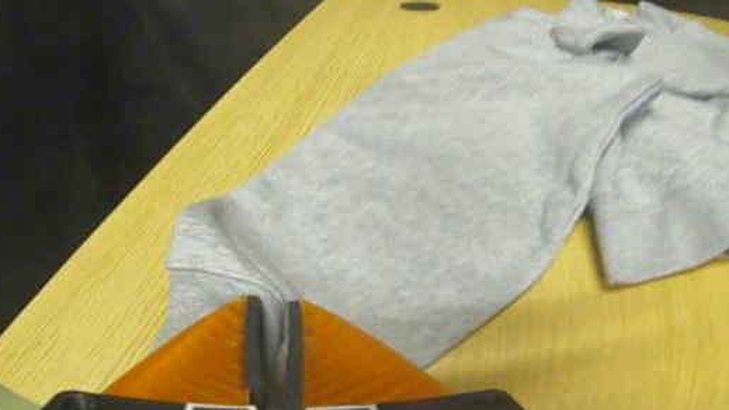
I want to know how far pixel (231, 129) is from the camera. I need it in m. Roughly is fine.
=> 0.31 metres
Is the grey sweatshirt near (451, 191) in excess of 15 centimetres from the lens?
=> yes
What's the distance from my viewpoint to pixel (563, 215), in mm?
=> 216 millimetres
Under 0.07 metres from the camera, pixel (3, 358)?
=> no
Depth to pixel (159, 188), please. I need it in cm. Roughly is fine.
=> 26 centimetres
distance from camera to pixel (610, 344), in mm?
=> 174 millimetres
